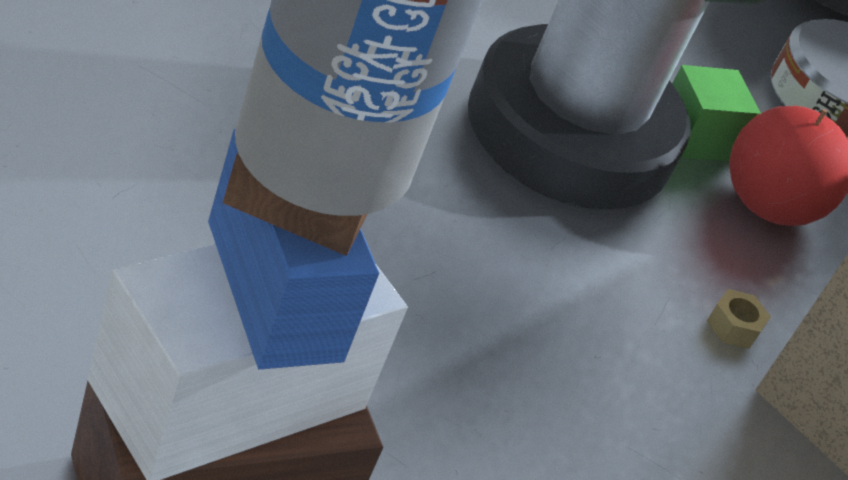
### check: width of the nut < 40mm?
Yes

